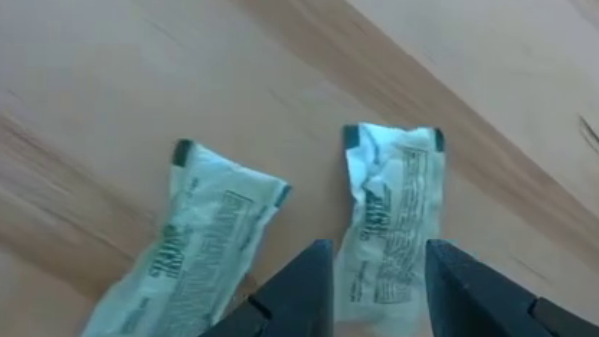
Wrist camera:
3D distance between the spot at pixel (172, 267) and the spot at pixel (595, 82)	129 mm
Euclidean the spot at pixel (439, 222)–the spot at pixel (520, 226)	25 mm
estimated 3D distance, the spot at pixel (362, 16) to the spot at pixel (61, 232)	93 mm
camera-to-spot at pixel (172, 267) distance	117 mm
